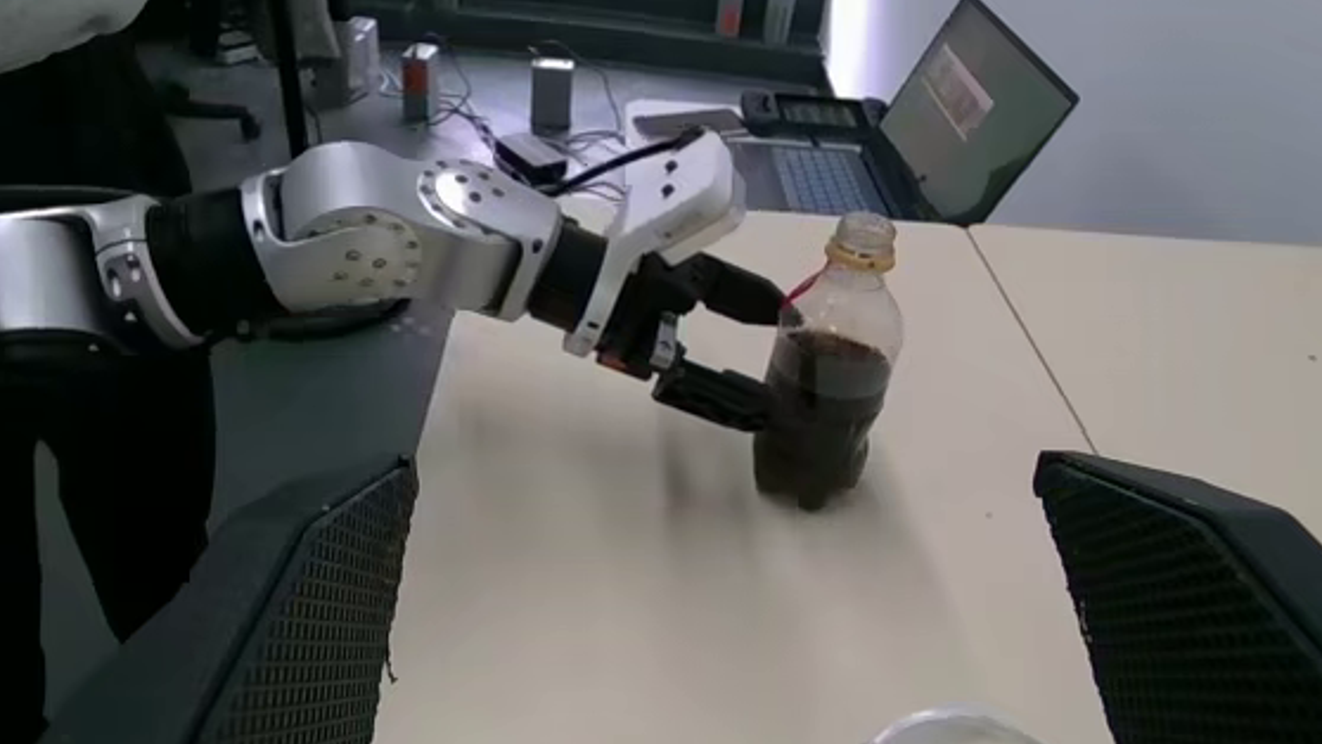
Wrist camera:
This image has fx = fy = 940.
> Do you know how wide the dark brown cola-like drink near (825, 380) is? Report lengths in cm. Round it.
5 cm.
> Depth to the laptop near (979, 107), please.
(A) 92 cm
(B) 185 cm
(C) 373 cm
(D) 46 cm
A
> From this photo, how wide is the bottle near (842, 321)?
(A) 5 cm
(B) 2 cm
(C) 4 cm
(D) 3 cm
A
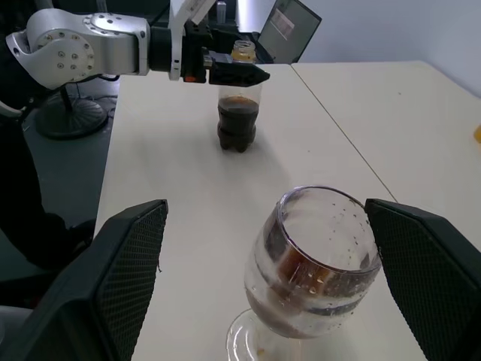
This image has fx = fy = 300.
> Depth to the dark brown cola-like drink near (237, 110), please.
(A) 40 cm
(B) 76 cm
(C) 146 cm
A
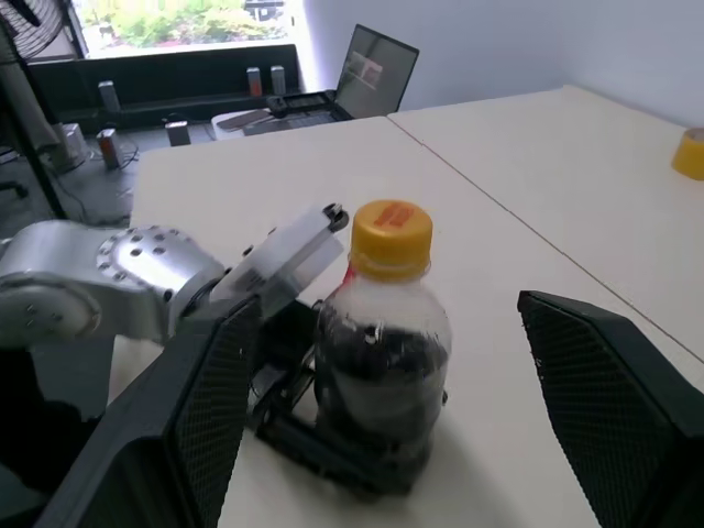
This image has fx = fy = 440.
> Depth to the bottle near (382, 336), please.
(A) 34 cm
(B) 17 cm
(C) 131 cm
(D) 67 cm
B
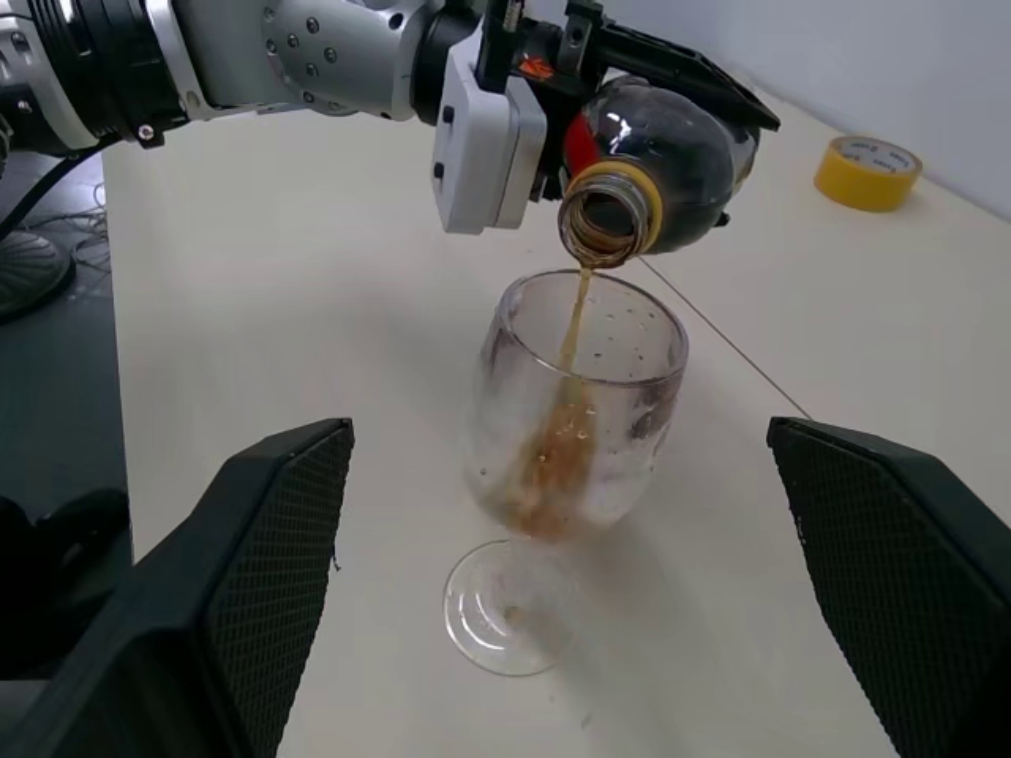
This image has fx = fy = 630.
> Depth to the bottle near (654, 166), please.
(A) 35 cm
(B) 136 cm
(C) 69 cm
(D) 18 cm
D
